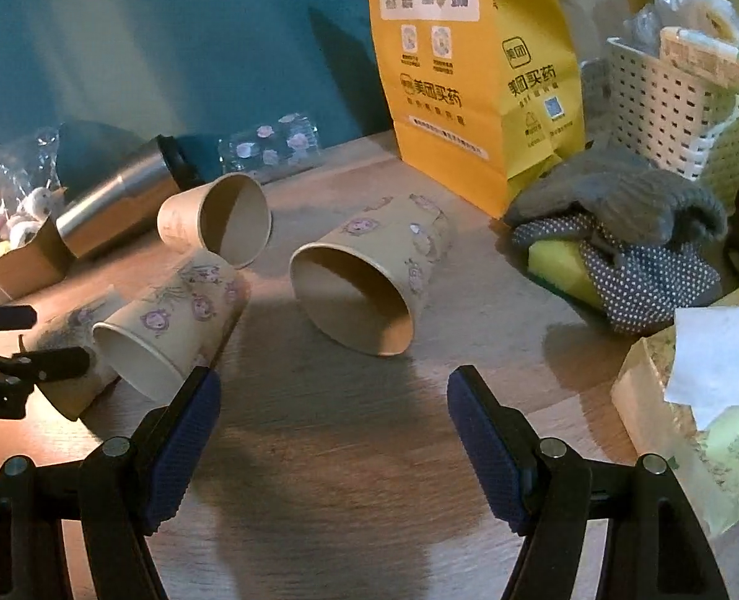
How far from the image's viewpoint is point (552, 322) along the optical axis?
0.19 m

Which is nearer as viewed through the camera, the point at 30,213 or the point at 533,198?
the point at 533,198

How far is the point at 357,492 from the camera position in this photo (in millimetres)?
157

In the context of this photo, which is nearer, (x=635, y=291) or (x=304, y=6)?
(x=635, y=291)

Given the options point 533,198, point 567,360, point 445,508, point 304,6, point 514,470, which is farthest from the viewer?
point 304,6

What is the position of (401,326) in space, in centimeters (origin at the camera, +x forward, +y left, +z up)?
(20.9, -1.8, -1.4)

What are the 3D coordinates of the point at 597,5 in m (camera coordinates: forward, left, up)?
(0.172, -0.169, 0.200)

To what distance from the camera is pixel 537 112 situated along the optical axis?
8.01 inches

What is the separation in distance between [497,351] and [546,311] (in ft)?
0.13

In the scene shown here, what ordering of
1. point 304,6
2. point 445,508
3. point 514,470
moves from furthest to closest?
point 304,6
point 445,508
point 514,470

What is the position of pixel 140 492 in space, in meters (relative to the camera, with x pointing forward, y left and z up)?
(0.062, 0.047, -0.042)

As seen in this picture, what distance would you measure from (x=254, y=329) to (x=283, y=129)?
212mm

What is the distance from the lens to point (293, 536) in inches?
5.73

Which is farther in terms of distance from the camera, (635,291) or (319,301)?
(319,301)

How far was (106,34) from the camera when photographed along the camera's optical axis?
26.0 cm

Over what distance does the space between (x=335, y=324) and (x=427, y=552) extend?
5.26 inches

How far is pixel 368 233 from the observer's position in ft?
0.56

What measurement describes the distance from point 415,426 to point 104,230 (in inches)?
14.22

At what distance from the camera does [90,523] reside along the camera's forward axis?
47 mm

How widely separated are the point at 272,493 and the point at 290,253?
180 millimetres

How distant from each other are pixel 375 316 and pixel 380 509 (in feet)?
0.36

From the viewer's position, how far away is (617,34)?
0.18 m

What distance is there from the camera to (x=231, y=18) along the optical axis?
0.956 feet
